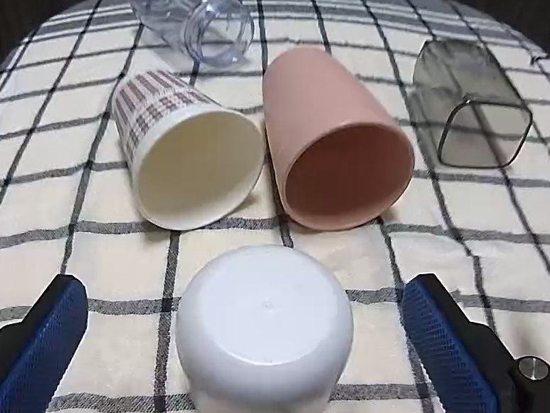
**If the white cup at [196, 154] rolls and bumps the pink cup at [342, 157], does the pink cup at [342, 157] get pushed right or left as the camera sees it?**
right

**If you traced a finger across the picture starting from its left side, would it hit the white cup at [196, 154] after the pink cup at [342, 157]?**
no

